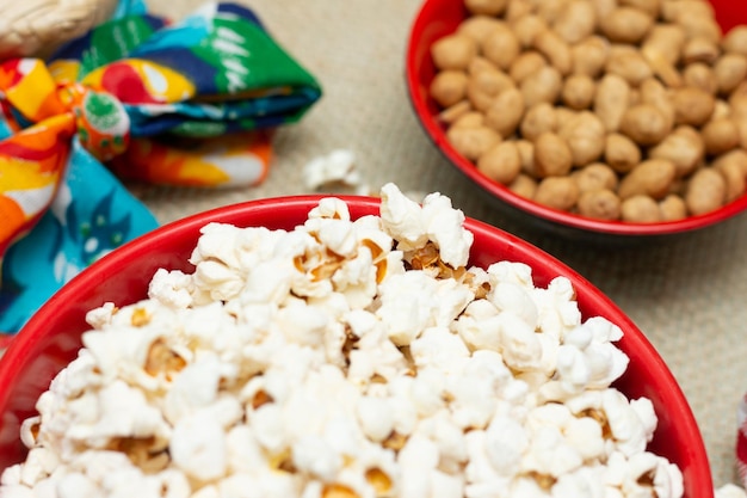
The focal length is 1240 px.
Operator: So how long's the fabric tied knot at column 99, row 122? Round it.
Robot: 0.03m end to end.
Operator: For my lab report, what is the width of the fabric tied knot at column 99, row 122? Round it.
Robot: My estimate is 0.02m.
